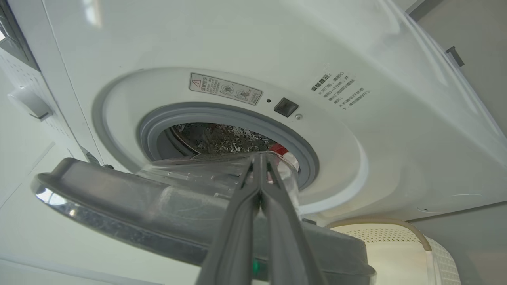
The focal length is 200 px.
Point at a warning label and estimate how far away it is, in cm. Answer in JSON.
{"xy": [206, 84], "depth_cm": 20.7}
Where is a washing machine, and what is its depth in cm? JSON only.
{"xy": [321, 74], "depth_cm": 16.7}
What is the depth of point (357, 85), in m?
0.168
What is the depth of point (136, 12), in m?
0.153
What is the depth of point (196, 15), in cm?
14.8
